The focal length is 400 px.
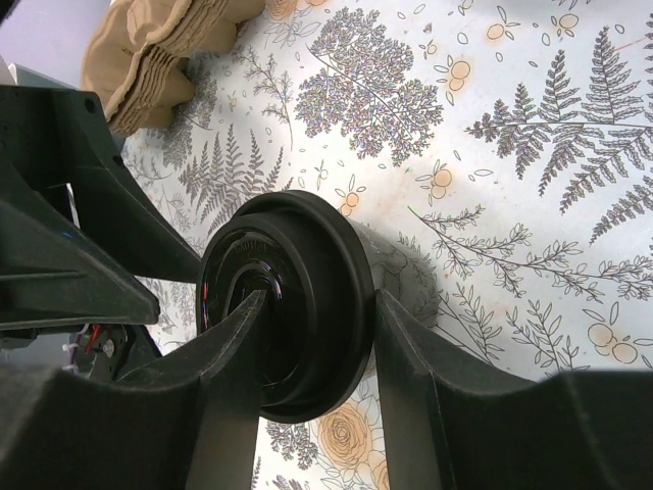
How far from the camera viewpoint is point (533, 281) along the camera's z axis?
7.40 inches

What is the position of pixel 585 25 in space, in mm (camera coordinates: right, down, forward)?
(119, -103, 183)

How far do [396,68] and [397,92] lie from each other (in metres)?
0.015

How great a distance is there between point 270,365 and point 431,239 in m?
0.150

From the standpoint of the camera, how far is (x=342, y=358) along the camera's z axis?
136mm

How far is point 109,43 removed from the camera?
38.1 centimetres

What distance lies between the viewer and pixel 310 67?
293mm

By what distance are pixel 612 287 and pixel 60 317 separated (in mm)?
242

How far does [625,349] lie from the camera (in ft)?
0.537

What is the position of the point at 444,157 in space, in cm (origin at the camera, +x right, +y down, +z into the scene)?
(6.5, -5.1, 22.1)

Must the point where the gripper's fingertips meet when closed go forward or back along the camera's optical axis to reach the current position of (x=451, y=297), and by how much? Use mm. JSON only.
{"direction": "forward", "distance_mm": 63}

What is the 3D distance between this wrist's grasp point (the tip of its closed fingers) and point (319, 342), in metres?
0.024

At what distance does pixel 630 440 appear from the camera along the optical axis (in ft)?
0.098

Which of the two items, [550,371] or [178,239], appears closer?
[550,371]

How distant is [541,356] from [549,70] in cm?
13.6

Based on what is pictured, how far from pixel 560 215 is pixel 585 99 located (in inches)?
2.11

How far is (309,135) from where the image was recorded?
11.32 inches

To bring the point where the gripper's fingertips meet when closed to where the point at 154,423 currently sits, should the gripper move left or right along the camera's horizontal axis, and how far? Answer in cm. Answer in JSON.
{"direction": "left", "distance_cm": 1.6}

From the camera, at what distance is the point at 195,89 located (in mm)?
391

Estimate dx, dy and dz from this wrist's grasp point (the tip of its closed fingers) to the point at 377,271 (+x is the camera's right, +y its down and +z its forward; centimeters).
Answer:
(3.1, -0.6, 8.9)

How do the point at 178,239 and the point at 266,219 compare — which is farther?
the point at 178,239

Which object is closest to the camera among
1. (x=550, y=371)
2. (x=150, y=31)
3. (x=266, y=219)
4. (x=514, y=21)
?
(x=266, y=219)

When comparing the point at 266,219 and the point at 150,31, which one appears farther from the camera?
the point at 150,31

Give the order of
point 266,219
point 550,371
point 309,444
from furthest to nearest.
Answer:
1. point 309,444
2. point 550,371
3. point 266,219

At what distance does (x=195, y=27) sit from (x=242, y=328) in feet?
0.931

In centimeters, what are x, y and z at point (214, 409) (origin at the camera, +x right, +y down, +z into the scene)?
(-1.4, 2.0, 4.9)

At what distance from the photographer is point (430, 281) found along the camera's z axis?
0.220 meters
